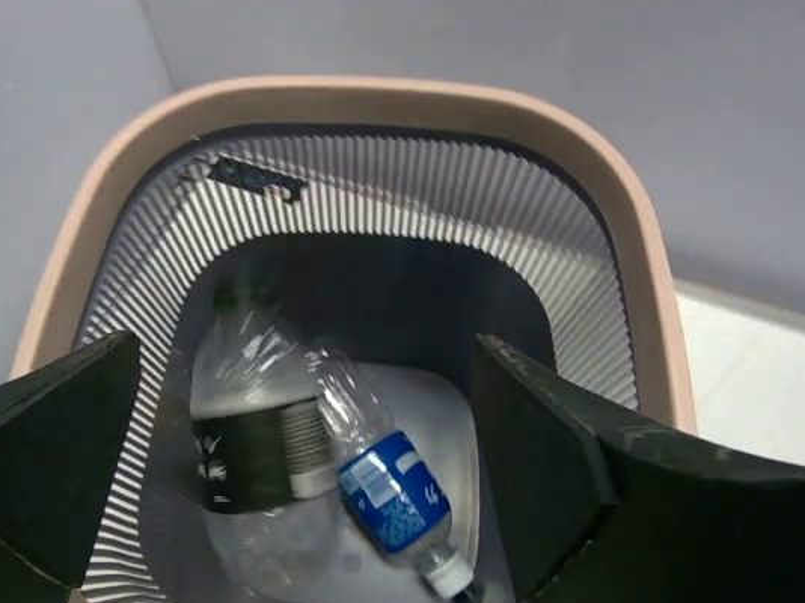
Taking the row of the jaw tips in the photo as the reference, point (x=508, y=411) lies below it.
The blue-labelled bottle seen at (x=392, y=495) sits 30.5 centimetres from the gripper's fingertips.
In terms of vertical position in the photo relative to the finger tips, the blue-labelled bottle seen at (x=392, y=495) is further down.
